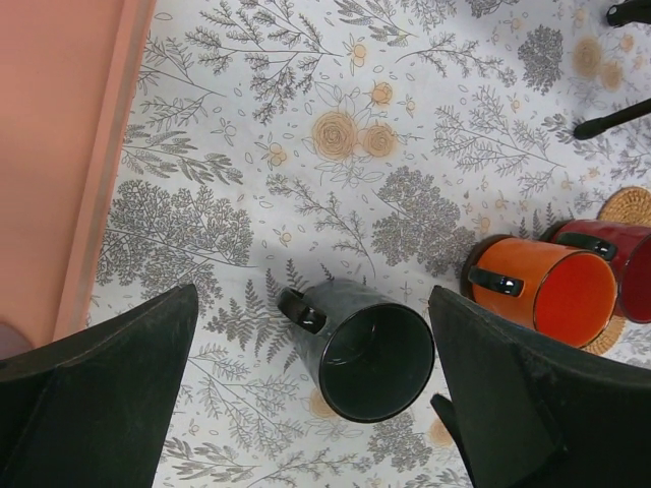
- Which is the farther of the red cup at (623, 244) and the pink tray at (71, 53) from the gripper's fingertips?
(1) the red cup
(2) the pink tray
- 1
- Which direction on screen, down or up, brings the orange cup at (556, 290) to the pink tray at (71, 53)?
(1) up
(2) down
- 1
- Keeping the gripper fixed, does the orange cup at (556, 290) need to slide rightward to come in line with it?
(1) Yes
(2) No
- 2
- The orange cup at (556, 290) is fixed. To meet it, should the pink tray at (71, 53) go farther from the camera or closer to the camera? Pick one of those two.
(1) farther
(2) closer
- 1
